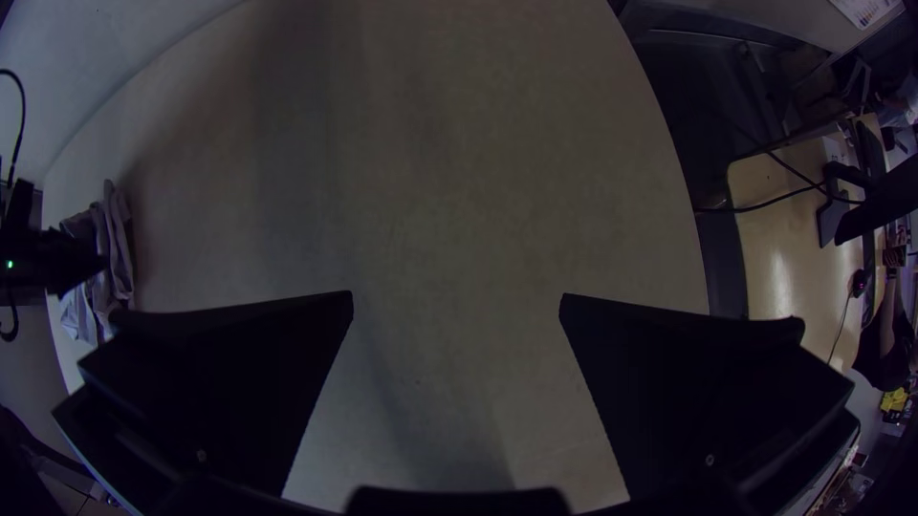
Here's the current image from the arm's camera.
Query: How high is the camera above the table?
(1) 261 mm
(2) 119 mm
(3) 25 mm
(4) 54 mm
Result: (1)
